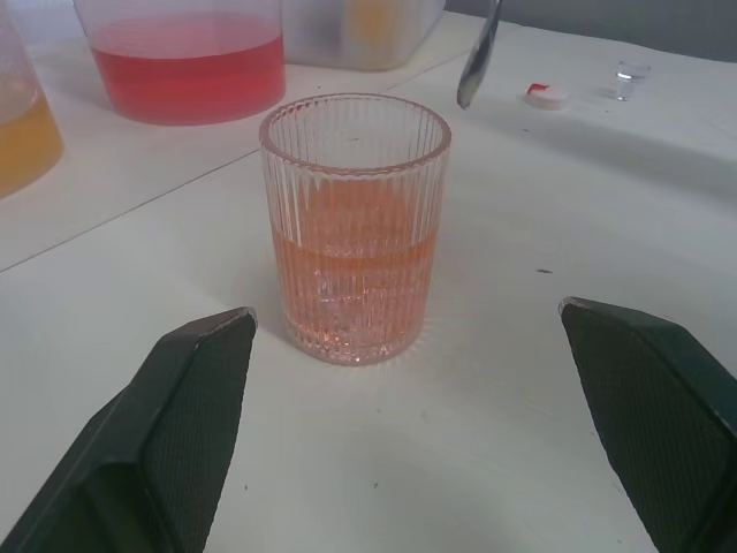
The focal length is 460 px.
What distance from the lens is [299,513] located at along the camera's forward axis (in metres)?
0.15

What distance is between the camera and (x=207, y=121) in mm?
381

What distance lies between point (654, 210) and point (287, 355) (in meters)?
0.25

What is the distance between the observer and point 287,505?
15.5 cm

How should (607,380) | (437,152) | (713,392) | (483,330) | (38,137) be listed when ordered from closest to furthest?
(713,392)
(607,380)
(437,152)
(483,330)
(38,137)

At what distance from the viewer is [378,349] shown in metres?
0.19

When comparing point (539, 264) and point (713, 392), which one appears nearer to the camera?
point (713, 392)

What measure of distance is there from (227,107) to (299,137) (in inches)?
9.35

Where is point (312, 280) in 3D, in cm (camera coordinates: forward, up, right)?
(17.2, -0.3, -2.2)

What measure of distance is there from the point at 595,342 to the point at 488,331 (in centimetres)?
13.4

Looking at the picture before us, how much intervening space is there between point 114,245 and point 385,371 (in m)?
0.18

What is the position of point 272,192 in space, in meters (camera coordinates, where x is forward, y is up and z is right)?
(0.162, 0.028, -0.035)

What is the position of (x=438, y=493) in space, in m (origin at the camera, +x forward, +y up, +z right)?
(0.158, -0.077, 0.024)

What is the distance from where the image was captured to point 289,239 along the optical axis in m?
0.17

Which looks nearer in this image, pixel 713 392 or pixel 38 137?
pixel 713 392

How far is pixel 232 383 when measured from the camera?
0.283 ft

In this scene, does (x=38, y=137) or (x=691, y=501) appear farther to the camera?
(x=38, y=137)

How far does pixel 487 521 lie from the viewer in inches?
5.91

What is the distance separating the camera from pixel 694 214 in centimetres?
29.3

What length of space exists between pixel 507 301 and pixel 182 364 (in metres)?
0.19

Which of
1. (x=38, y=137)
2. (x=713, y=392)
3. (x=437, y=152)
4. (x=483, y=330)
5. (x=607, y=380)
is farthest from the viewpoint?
(x=38, y=137)

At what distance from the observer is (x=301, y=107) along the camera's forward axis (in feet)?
0.59

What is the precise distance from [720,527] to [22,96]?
0.41 m
